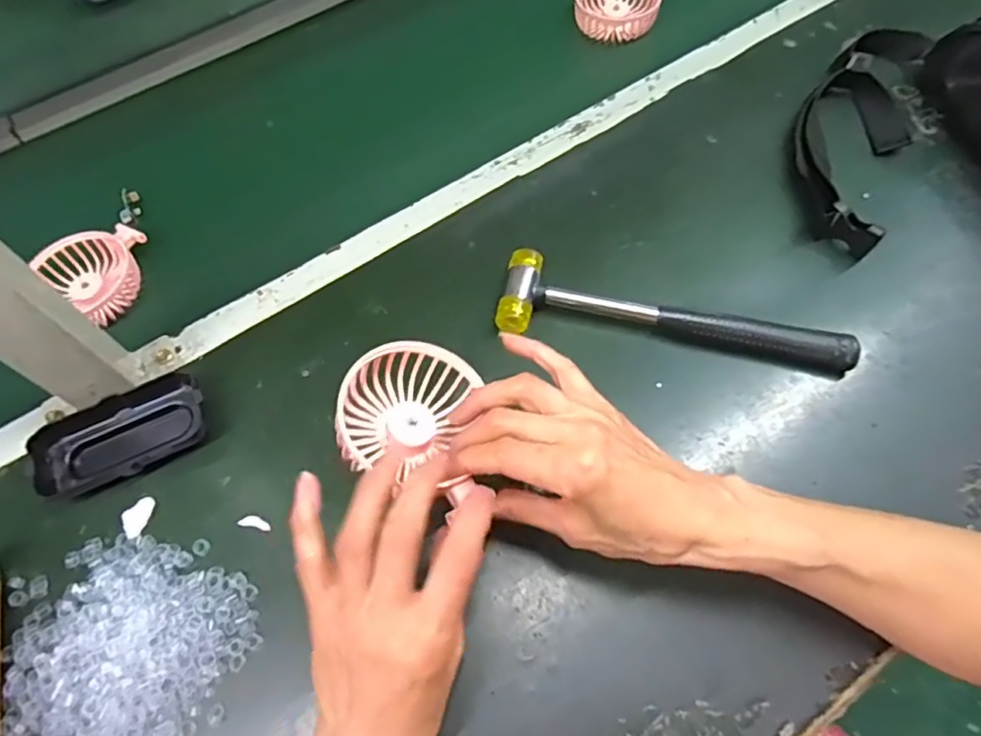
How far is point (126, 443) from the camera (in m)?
0.393
